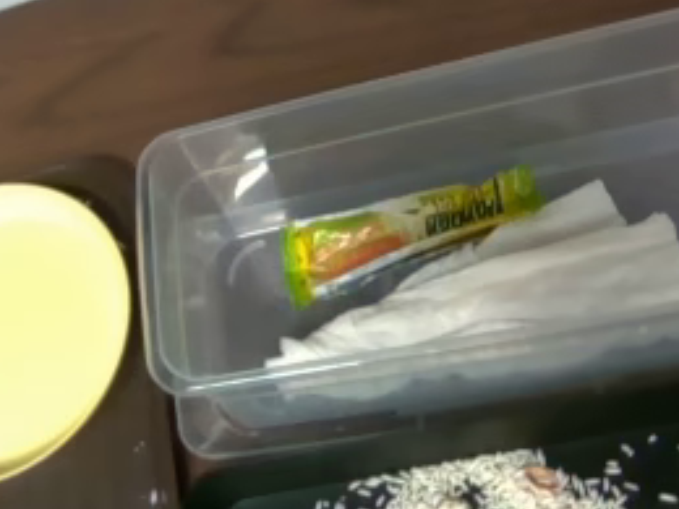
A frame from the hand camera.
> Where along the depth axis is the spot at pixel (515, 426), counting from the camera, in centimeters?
I'd say 41.3 centimeters.
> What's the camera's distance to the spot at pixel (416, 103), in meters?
The camera is 0.410 meters from the spot at pixel (416, 103).
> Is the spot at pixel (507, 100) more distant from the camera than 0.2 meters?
Yes.
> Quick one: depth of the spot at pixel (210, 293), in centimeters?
The camera is 45.0 centimeters from the spot at pixel (210, 293).
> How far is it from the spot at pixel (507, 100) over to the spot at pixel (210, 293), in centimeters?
approx 17.6 centimeters
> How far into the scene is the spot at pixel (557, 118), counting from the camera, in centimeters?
43.5 centimeters.
